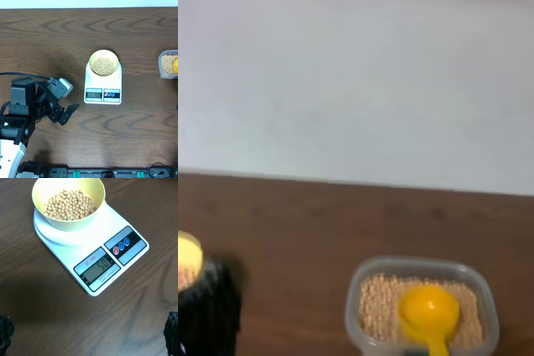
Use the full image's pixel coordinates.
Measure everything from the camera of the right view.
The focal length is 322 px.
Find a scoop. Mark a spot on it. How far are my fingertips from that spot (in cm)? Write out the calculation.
Where the fingertips would meet: pixel (386, 294), depth ≈ 9.5 cm
Scoop: pixel (430, 312), depth ≈ 35.1 cm
Ahead = object depth - fingertip depth = 35.1 - 9.5 = 25.6 cm
Right of the fingertips ≈ 4.7 cm
Down from the fingertips ≈ 11.4 cm
Straight-line distance = √(ahead² + right² + down²) = √(25.6² + 4.7² + 11.4²) = 28.4 cm
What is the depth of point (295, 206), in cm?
58.8
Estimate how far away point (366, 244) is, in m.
0.52
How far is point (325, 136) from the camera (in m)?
0.61
